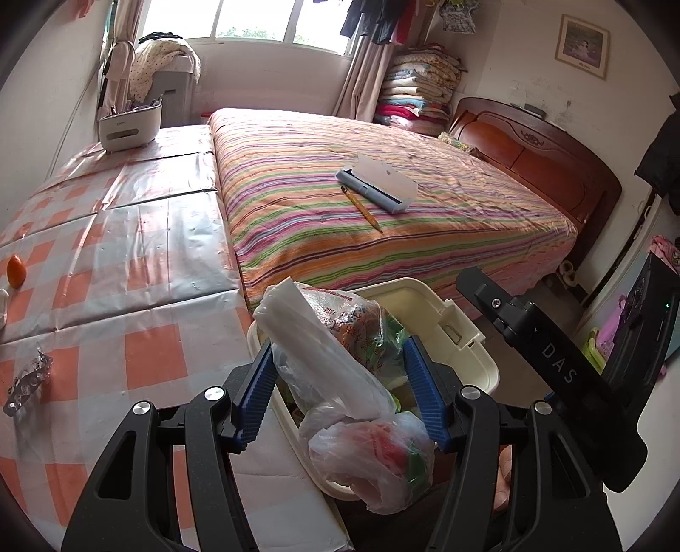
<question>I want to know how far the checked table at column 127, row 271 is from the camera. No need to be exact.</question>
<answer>22 centimetres</answer>
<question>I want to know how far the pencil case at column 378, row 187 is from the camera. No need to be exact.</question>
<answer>48 centimetres</answer>
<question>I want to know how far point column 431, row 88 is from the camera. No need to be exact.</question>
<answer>194 centimetres</answer>
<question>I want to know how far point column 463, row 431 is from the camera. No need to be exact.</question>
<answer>6 centimetres</answer>
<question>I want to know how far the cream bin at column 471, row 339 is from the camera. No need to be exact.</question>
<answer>26 centimetres</answer>
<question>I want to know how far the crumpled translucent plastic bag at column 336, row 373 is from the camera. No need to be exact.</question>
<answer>9 centimetres</answer>
